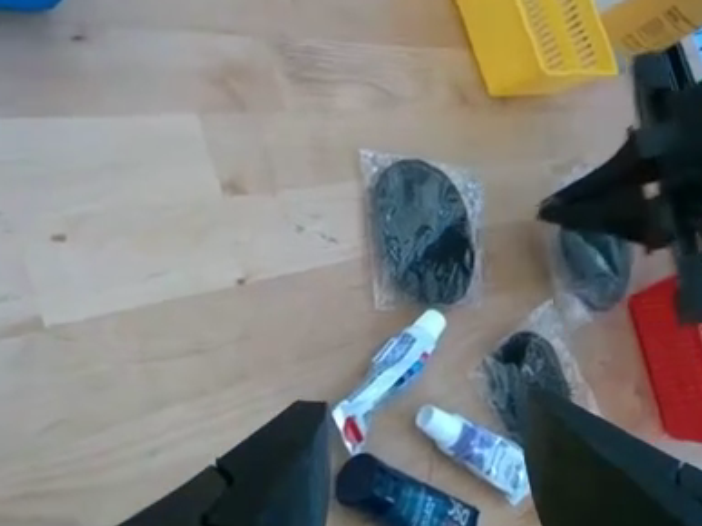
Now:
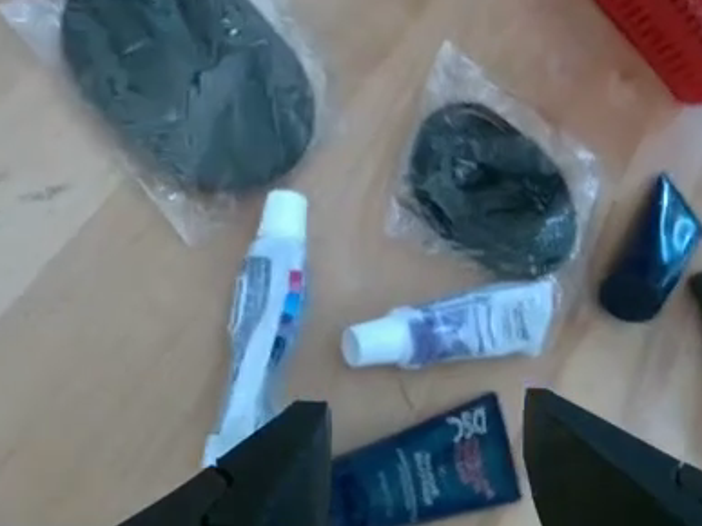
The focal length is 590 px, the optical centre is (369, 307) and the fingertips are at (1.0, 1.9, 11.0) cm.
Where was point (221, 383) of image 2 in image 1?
[360, 380]
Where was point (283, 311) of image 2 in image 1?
[410, 367]
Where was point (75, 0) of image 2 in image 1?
[393, 166]
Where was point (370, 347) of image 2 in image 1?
[434, 423]
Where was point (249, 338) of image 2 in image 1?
[386, 368]
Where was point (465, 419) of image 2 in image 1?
[458, 508]
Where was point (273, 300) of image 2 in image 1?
[406, 359]
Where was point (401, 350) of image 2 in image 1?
[450, 437]
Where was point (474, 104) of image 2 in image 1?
[548, 343]
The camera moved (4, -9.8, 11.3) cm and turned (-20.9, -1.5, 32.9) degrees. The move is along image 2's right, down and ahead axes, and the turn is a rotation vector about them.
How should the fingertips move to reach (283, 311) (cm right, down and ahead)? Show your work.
Match in image 1: (410, 367)
Lens distortion: small
With the camera's turn undone = (410, 367) rotated by (20.9, 1.5, -32.9) degrees = (391, 122)
Parallax in y = 122 − 311 = -189 px
Pixels from centre = 122 − 307 = -185 px
Depth = (focal length × move down − pixels from centre × move ahead) / parallax = (590 × (-9.8) − (-185) × 11.3) / (-189) = (-5782 − (-2090.5)) / (-189) = -3691.5 / (-189) = 19.5 cm
Right of the camera = (x − centre x) × depth / focal length = (283 − 369) × 19.5 / 590 = -2.8 cm
Down from the camera = (y − centre y) × depth / focal length = (311 − 307) × 19.5 / 590 = 0.1 cm
Offset = (right, down, depth) − fingertips = (-2.8, 0.1, 19.5) − (1.0, 1.9, 11.0) = (-3.8, -1.8, 8.5) cm
Is that point where the fingertips would close? no
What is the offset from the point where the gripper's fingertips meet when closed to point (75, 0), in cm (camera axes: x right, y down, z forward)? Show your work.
Match in image 1: (393, 166)
Lens distortion: small
With the camera's turn undone = (393, 166) rotated by (20.9, 1.5, -32.9) degrees = (251, -75)
Parallax in x = 251 − 75 = 176 px
Pixels from centre = 251 − 369 = -118 px
Depth = (focal length × move right − pixels from centre × move ahead) / parallax = (590 × 4 − (-118) × 11.3) / 176 = (2360 − (-1333.4)) / 176 = 3693.4 / 176 = 21.0 cm
Right of the camera ≈ -10.6 cm
Down from the camera ≈ -11.1 cm
Offset = (right, down, depth) − fingertips = (-10.6, -11.1, 21.0) − (1.0, 1.9, 11.0) = (-11.6, -13.0, 10.0) cm
Is that point where the fingertips would close? no
